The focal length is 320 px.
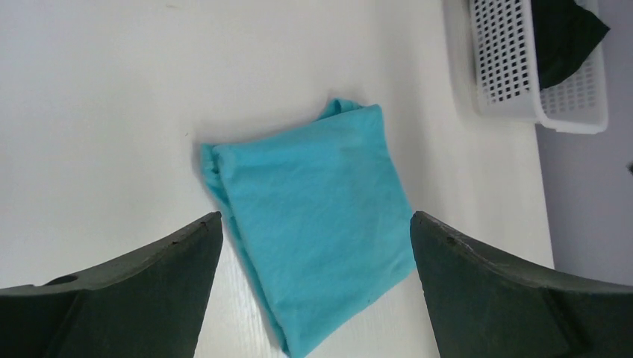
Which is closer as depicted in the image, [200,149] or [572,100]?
[200,149]

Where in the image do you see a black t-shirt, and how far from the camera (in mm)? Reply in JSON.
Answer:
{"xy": [563, 37], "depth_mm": 540}

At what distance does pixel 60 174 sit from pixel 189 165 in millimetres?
91

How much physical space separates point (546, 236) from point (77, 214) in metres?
0.752

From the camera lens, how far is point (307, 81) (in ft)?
1.166

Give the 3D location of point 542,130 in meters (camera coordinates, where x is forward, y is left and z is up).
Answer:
(0.659, -0.463, 0.100)

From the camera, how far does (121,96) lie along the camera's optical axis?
0.258 metres

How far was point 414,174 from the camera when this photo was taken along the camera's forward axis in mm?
438

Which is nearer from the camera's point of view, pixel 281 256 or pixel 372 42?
pixel 281 256

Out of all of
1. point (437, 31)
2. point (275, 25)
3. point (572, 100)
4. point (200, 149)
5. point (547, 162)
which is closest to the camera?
point (200, 149)

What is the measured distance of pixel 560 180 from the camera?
0.649 metres

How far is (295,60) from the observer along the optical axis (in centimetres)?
34.9

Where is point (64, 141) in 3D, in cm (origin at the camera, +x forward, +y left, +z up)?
(23.6, 18.9, 2.8)

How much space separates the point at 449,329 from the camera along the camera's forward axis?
10.6cm

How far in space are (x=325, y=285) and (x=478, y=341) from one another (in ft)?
0.832

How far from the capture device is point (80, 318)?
6.2 centimetres

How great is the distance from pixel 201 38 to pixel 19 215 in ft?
0.652

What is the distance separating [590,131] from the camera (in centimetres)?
52.7
